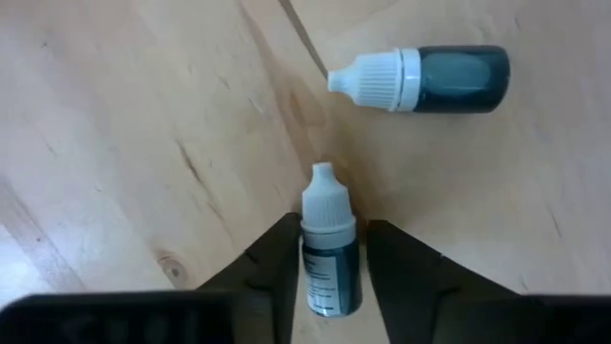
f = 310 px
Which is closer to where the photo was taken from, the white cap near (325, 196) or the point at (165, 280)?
The white cap near (325, 196) is closest.
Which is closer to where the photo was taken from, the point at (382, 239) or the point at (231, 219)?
The point at (382, 239) is closest.
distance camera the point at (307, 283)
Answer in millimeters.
Around 100 mm.
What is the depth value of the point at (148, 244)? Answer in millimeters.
Estimated at 114 mm.
